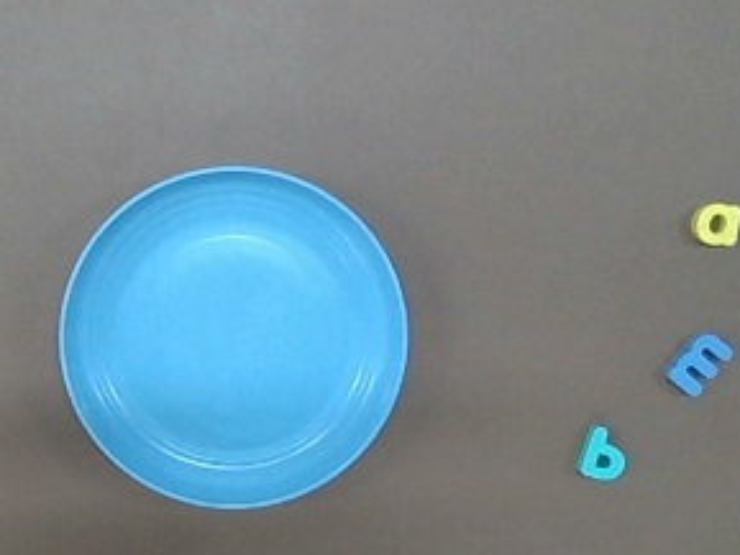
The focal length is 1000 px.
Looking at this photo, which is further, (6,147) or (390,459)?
(390,459)

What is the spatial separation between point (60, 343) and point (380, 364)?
18.7 centimetres

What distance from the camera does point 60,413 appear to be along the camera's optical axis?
1.861 feet

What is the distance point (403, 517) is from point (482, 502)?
0.05 m

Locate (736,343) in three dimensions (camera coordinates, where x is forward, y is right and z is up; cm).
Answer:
(63.4, 21.6, -4.1)

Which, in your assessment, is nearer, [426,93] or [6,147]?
[6,147]

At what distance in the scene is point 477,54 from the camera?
0.59m

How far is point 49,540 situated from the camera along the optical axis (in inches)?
22.57

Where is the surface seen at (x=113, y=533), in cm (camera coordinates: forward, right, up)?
(57.9, -15.5, -15.5)

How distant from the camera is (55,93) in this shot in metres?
0.55

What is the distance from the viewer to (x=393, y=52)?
0.58 metres

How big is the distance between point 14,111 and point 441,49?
24.6 cm

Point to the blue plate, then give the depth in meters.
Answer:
(234, 338), 0.576 meters

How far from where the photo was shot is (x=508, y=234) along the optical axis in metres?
0.60

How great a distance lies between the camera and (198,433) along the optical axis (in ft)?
1.89

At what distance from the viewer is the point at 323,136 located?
1.900 feet

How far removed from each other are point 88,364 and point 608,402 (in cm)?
31.2
